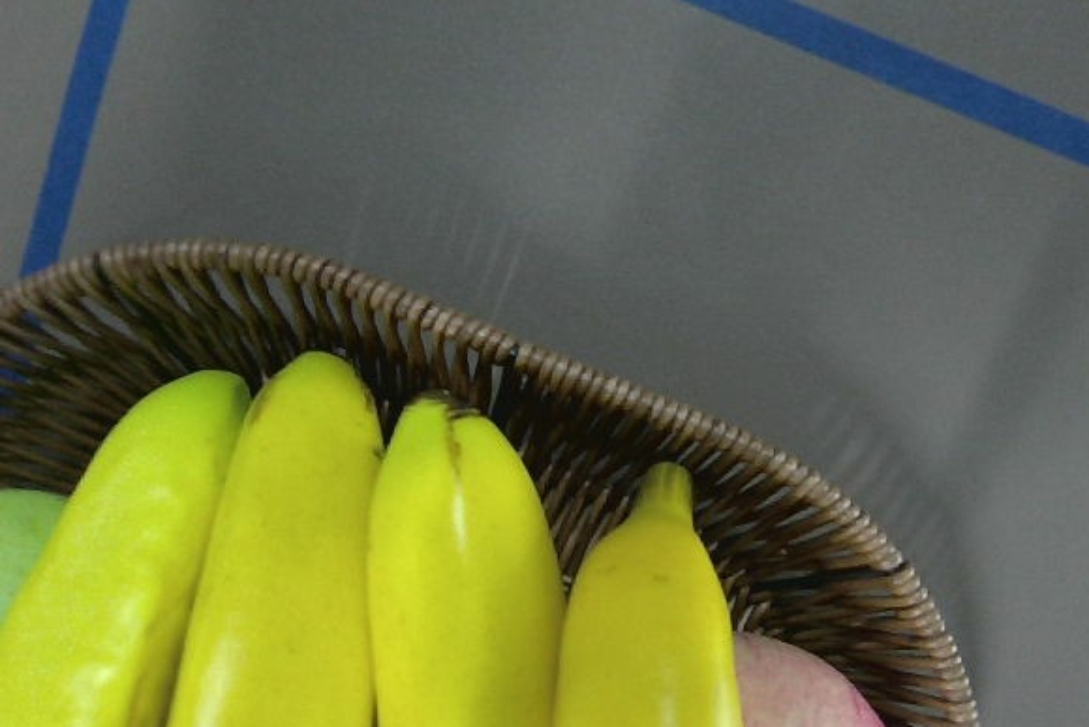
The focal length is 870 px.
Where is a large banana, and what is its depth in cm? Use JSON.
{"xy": [94, 626], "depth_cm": 17.5}
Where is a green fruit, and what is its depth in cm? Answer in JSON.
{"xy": [30, 513], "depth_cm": 21.6}
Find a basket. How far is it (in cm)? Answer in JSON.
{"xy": [115, 322], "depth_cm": 22.5}
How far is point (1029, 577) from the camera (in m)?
0.25
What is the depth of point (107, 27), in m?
0.24
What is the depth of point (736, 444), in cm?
20.4
